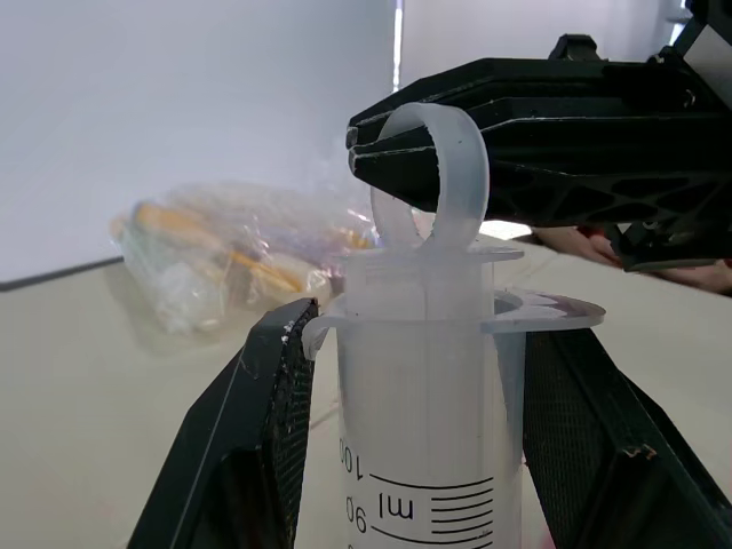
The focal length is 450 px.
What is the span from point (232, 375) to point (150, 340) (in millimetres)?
351

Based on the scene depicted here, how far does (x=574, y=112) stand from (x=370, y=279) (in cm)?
4.8

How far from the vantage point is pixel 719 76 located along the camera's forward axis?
0.088 metres

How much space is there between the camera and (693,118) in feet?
0.284

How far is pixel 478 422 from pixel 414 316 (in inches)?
0.86

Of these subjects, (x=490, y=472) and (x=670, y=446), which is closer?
(x=670, y=446)

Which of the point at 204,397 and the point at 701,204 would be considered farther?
the point at 701,204

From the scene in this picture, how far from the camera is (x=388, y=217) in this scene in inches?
3.41

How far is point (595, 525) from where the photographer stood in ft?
0.207

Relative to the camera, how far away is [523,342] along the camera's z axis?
82 millimetres

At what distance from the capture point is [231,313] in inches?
15.62

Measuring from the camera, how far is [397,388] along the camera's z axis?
78 millimetres

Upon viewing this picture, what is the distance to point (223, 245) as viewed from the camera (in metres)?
0.425

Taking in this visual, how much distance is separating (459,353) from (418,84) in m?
0.055

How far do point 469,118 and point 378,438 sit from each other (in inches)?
2.28

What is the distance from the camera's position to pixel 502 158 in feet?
0.254

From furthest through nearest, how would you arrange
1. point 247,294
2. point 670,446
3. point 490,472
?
point 247,294
point 490,472
point 670,446

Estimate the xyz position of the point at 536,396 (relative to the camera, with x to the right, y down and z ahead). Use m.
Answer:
(0.031, 0.022, 0.081)

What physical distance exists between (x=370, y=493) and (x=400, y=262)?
4.4 centimetres

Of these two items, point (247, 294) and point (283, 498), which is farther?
point (247, 294)

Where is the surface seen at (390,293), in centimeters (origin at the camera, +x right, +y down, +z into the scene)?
(0.4, 0.3, 7.9)

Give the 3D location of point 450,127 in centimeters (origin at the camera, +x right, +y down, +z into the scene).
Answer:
(1.4, -2.4, 7.3)

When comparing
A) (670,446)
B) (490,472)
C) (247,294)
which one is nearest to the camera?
(670,446)
